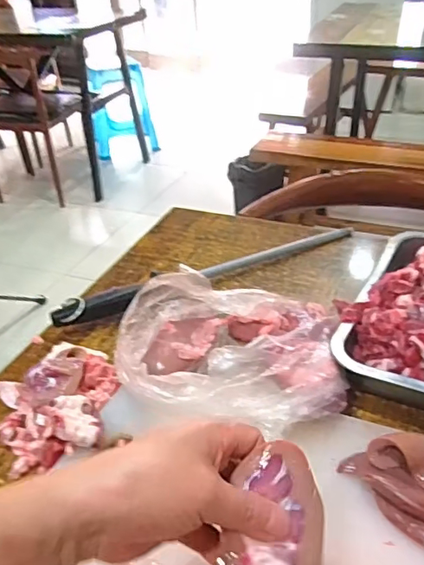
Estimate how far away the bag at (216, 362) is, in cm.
50.1
